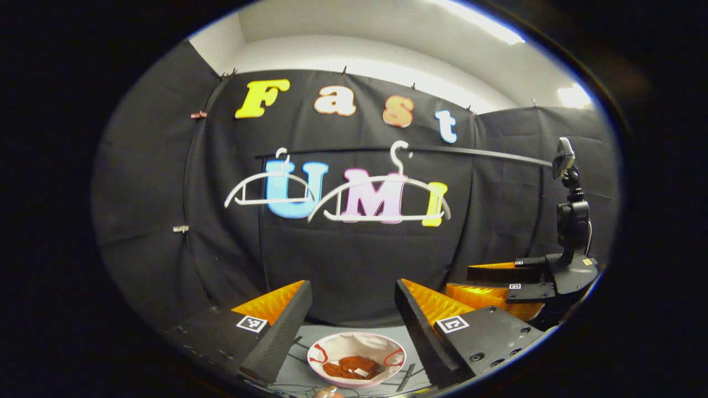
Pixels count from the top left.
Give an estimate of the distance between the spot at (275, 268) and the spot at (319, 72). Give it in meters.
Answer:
about 1.271 metres
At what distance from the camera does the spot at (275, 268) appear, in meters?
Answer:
about 0.783 metres
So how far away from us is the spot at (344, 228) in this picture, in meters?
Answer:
about 0.835 metres
